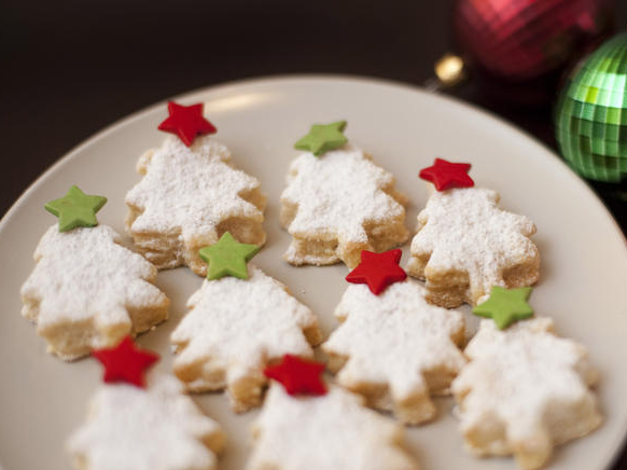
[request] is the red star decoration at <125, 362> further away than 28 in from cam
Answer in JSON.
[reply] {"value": false}
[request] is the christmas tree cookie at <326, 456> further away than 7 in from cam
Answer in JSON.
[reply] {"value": true}
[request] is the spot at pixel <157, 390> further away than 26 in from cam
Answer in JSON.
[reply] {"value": false}
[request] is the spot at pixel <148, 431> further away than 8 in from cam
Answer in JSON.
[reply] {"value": true}
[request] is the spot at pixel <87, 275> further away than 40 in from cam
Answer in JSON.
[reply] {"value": false}
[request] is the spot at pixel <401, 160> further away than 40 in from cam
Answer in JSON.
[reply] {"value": false}
